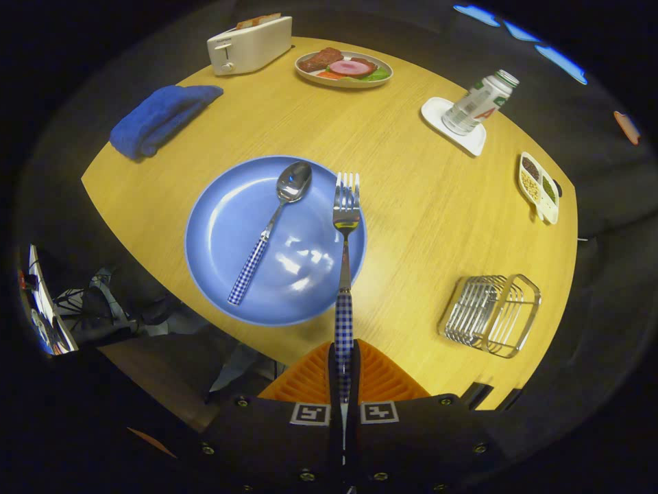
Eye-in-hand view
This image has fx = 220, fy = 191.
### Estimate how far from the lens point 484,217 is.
294 millimeters

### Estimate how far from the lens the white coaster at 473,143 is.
315 millimeters

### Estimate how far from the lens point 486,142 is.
331 millimeters

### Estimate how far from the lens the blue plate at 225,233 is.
247 millimeters

